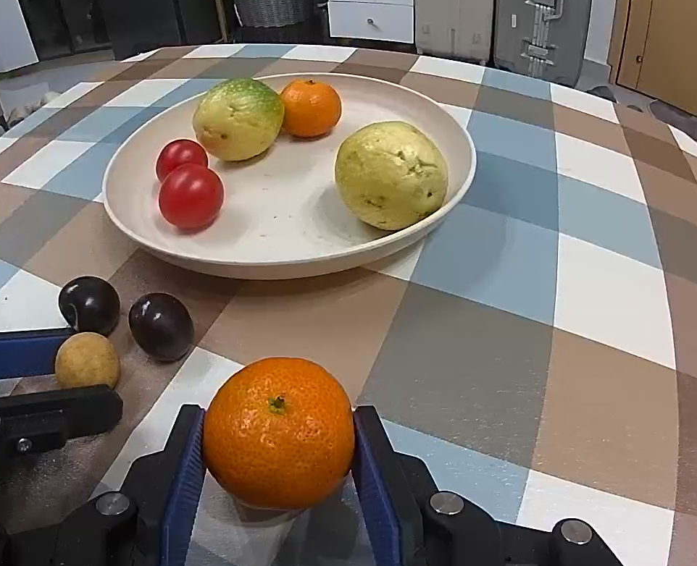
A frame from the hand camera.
(1) farther from camera: point <624, 346> than point <473, 76>?
A. No
B. Yes
Solution: A. No
(2) farther from camera: point <625, 318> than point <182, 428>?
A. No
B. Yes
Solution: B. Yes
(3) farther from camera: point <486, 316> than point <592, 149>?
A. No
B. Yes
Solution: A. No
(4) Can you tell how far point <391, 166> is from the camera?
A. 177 millimeters
B. 351 millimeters
Solution: A. 177 millimeters
(5) In three-dimensional space, how far apart are point <182, 428> and point <473, 76>?
A. 553 millimeters
B. 372 millimeters
C. 823 millimeters
Solution: B. 372 millimeters
(6) Between point <486, 316> and point <592, 149>, what's the distance?
A. 195 millimeters
B. 426 millimeters
Solution: A. 195 millimeters
